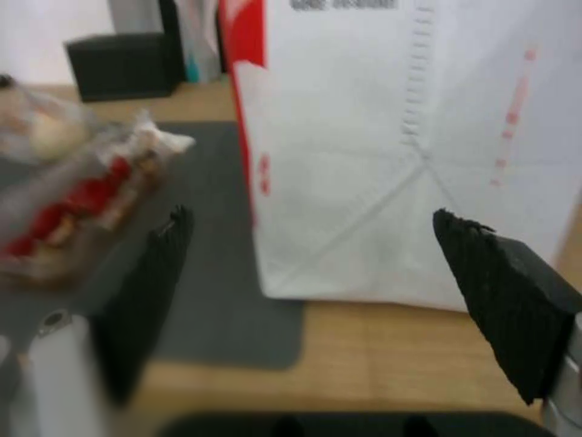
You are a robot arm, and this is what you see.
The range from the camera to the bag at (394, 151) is 17.8 centimetres.
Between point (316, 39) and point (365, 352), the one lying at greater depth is point (365, 352).
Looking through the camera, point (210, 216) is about 32.7 centimetres away.
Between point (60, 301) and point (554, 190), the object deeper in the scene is point (60, 301).
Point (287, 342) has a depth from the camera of 22.0 centimetres.
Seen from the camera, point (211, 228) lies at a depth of 31.3 centimetres.
